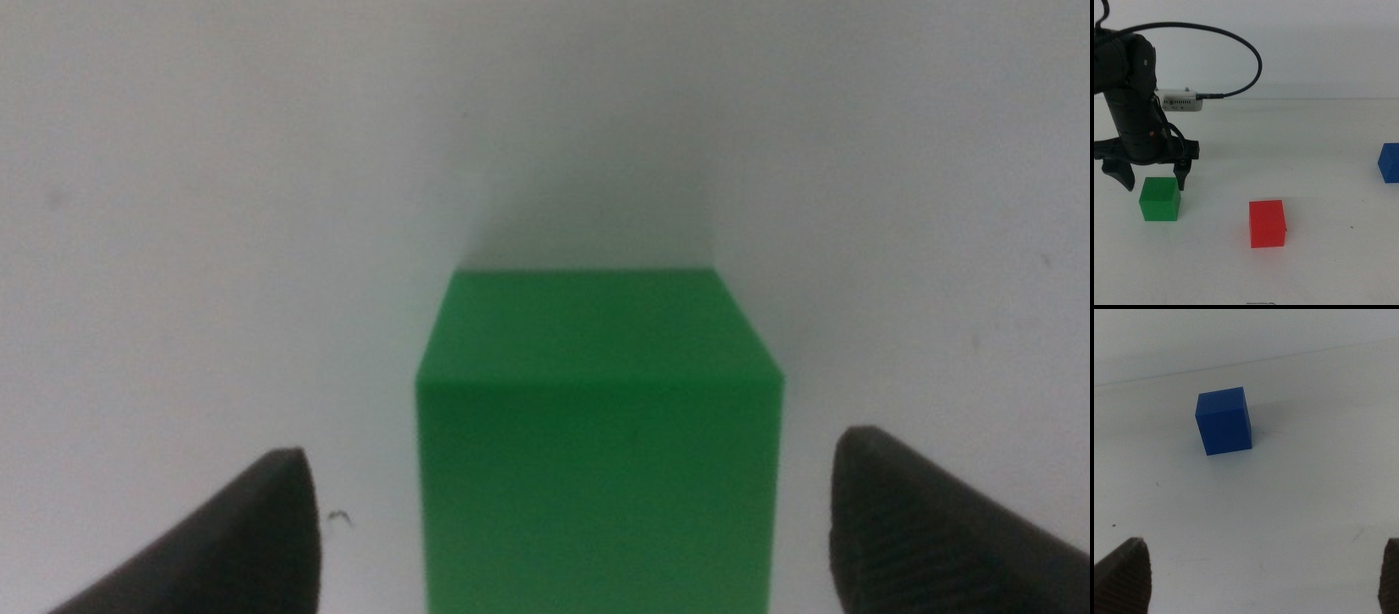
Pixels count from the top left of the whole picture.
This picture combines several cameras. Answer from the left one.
[INFO] gripper translation to the green cube at pixel column 599, row 442: Right: 0.2 cm; up: 1.0 cm; forward: 0.0 cm.
